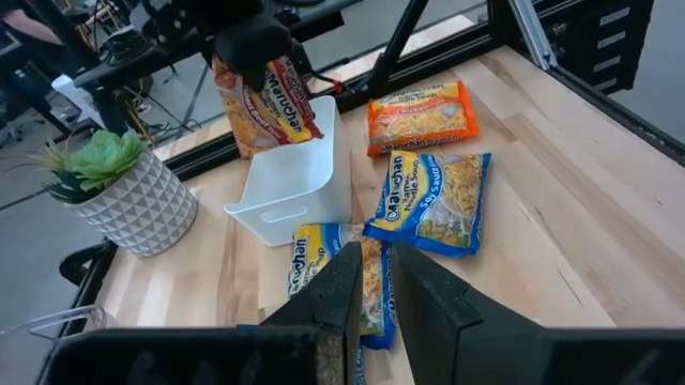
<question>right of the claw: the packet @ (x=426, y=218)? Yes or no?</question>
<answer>yes</answer>
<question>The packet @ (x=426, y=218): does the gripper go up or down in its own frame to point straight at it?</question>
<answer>Go down.</answer>
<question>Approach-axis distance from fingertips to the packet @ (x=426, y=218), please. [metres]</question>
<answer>Estimated 0.22 metres.</answer>
